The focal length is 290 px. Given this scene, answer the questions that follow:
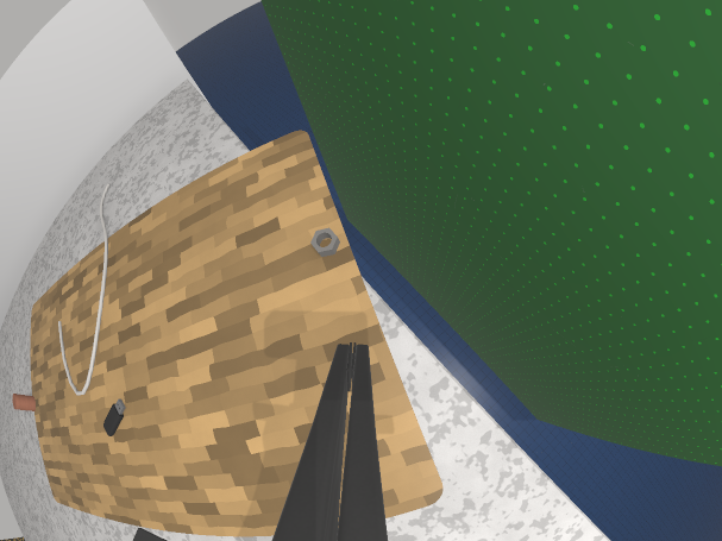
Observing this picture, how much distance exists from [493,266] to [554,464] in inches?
38.63

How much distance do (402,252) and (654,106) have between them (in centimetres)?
80.7

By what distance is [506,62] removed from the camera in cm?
18.2

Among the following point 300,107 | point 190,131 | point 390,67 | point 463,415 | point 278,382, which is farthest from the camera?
point 300,107

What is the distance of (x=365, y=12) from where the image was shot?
0.252m

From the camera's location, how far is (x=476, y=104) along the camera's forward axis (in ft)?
0.822

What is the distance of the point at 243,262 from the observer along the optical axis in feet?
0.800

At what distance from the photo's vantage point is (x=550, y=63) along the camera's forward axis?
0.149 meters

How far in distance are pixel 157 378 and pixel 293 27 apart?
574 millimetres

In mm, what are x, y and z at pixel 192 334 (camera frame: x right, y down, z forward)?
(-152, 58, 229)

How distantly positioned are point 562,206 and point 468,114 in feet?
0.463

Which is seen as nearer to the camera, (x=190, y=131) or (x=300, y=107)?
(x=190, y=131)

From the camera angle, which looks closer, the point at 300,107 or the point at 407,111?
the point at 407,111

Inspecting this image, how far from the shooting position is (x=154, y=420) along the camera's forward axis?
0.206 m

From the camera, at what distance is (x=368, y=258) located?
46.66 inches

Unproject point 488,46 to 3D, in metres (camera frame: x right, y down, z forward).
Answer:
(0.109, -0.193, 0.183)

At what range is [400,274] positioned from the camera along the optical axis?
1.143 m
